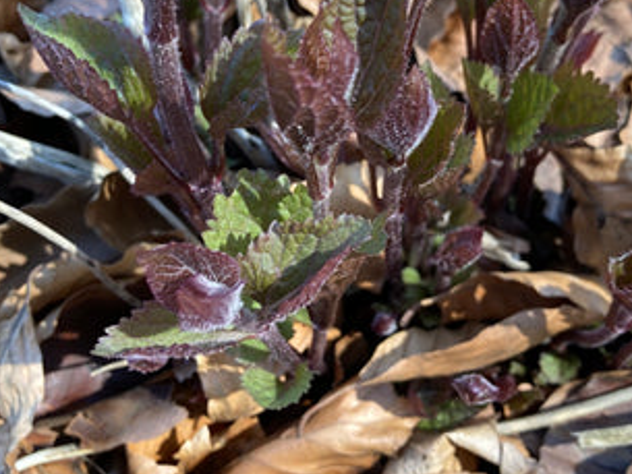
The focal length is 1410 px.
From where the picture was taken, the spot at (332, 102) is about 331 mm away.
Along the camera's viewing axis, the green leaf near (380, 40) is 345 mm out.
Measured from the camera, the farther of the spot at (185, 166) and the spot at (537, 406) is the spot at (537, 406).
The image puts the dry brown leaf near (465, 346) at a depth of 440 mm.
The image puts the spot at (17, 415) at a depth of 428 mm.
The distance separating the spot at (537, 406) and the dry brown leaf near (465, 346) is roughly 39 mm.
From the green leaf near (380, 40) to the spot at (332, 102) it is 24 mm.
